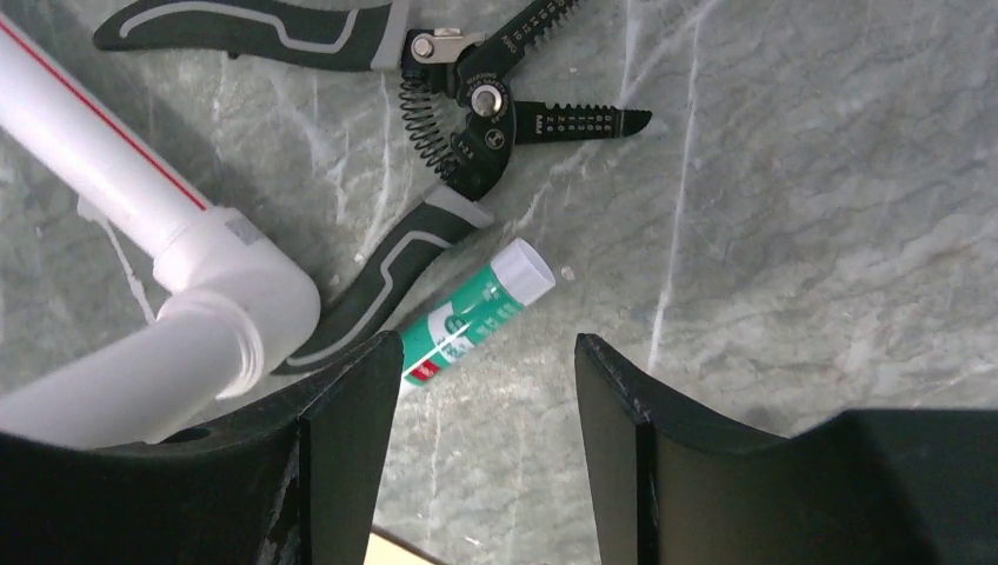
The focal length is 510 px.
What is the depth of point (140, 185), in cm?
15.8
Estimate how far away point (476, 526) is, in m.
0.213
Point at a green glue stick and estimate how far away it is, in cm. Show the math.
Position in the image: (477, 312)
Opposite edges: (452, 294), (487, 337)
Apparent size = √((487 - 452)² + (337 - 294)²) = 55 px
Real size ≈ 1.8 cm
Distance = focal length × real size / apparent size = 510 × 1.8 / 55 = 16.7 cm
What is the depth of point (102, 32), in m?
0.167
